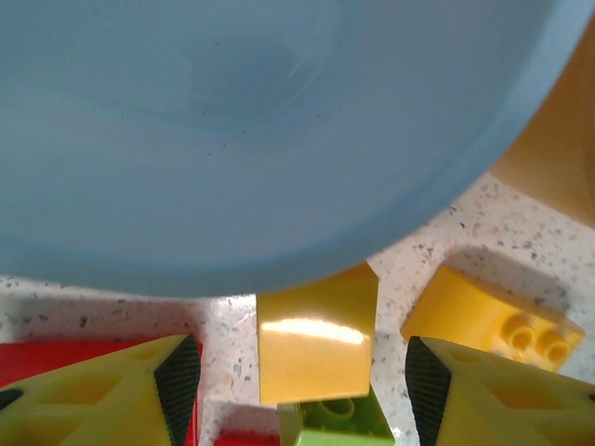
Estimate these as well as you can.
Q: Which is the more faraway one, the yellow brick at (316,343) or the point at (498,246)? Reply in plain English.
A: The point at (498,246) is farther.
Q: Compute the depth of the point at (573,199) in camera coordinates. Report lengths in m. Reply in plain English.
A: Somewhere near 0.065 m.
Q: What is the depth value of the point at (129,366) in m? Reply in plain English.
A: Somewhere near 0.071 m.
Q: Camera-to-point at (571,85) range in m? Reply in plain English.
A: Roughly 0.058 m.
Q: Would you say the point at (239,45) sits under 0.04 m away from the camera? True or false?
A: false
